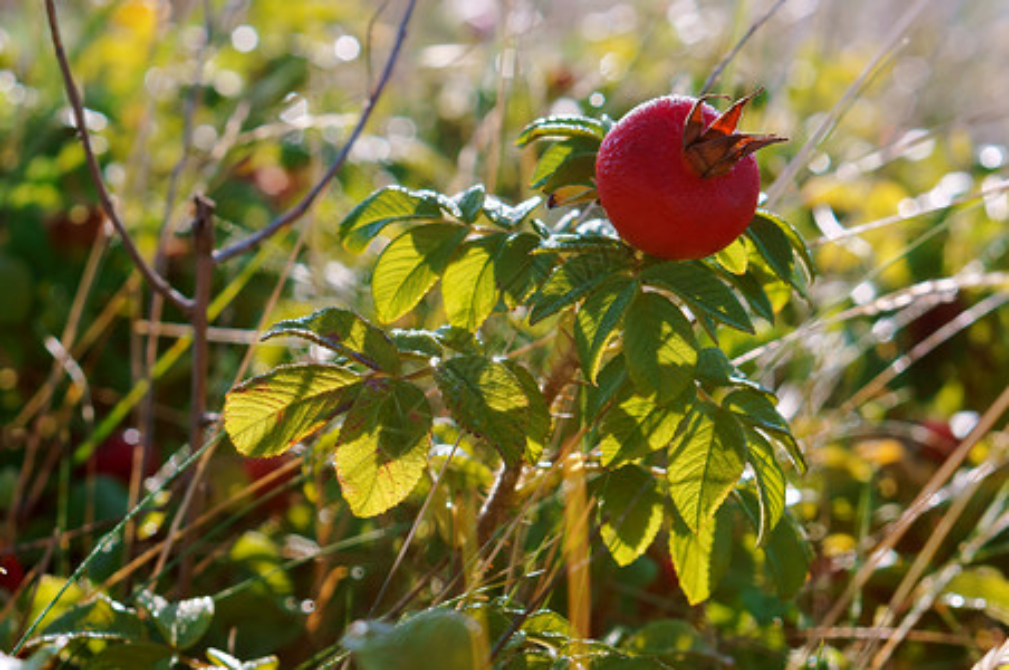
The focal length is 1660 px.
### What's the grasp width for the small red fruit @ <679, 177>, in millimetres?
~25 mm

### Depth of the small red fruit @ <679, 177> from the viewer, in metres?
~0.256 m

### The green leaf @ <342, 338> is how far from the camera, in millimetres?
~266 mm

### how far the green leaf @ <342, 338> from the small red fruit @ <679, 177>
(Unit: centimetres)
~5.9 cm

